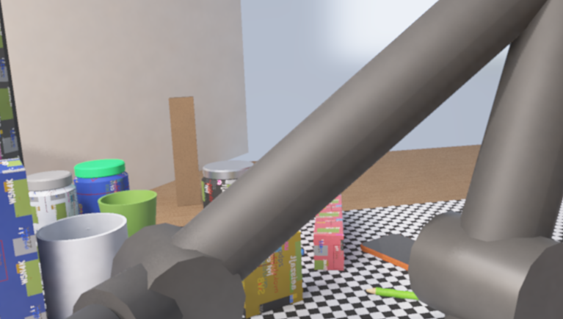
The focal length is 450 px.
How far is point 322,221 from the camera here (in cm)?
63.1

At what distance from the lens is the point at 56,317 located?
17.97 inches

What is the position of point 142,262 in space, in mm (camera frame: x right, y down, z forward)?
(-100, 74, 320)

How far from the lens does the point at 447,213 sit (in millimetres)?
363

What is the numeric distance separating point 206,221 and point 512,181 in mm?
217

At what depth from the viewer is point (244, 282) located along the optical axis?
0.47m

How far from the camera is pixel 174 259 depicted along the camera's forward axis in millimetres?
305

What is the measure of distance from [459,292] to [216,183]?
0.41 m

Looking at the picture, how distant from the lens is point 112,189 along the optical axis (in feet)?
2.08

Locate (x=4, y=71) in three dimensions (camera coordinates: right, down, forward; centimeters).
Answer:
(-40.5, -12.8, 64.7)

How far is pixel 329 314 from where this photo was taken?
0.48 m

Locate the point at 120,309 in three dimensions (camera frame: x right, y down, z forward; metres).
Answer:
(-0.099, 0.092, 0.276)

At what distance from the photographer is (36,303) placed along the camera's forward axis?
41.5cm

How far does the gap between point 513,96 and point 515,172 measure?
0.06 meters

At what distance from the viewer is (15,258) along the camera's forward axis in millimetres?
400

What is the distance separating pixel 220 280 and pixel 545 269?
0.706 feet

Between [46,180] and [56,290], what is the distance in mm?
156
